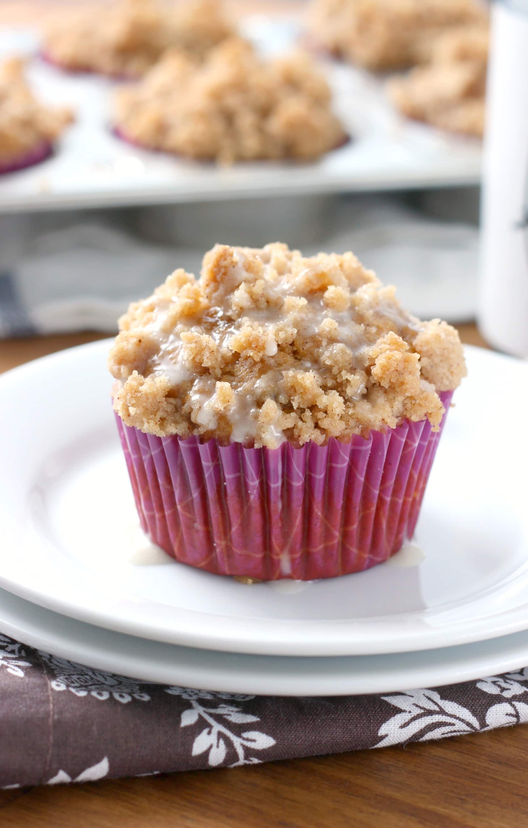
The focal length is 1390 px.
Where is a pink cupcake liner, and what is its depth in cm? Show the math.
Pixel: (282, 501)
Endpoints: (136, 503), (421, 496)
Apparent span = sqrt((421 - 136)^2 + (503 - 496)^2) = 285 px
Physical span: about 6.1 cm
Distance = focal length * physical span / apparent span = 1390 * 6.1 / 285 = 29.8 cm
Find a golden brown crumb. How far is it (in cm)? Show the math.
Pixel: (280, 352)
Endpoints: (111, 352), (461, 352)
Apparent span = 461 - 111 = 350 px
Physical span: about 7.2 cm
Distance = focal length * physical span / apparent span = 1390 * 7.2 / 350 = 28.6 cm
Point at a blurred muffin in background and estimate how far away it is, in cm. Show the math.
Pixel: (231, 107)
Endpoints: (117, 104), (330, 109)
Apparent span = sqrt((330 - 117)^2 + (109 - 104)^2) = 213 px
Physical span: about 7.5 cm
Distance = focal length * physical span / apparent span = 1390 * 7.5 / 213 = 48.9 cm
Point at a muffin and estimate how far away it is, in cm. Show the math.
Pixel: (280, 412)
Endpoints: (116, 380), (436, 445)
Apparent span = sqrt((436 - 116)^2 + (445 - 380)^2) = 327 px
Physical span: about 6.8 cm
Distance = focal length * physical span / apparent span = 1390 * 6.8 / 327 = 28.9 cm
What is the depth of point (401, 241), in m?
0.509
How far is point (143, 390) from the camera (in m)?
0.282
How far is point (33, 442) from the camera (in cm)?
33.3
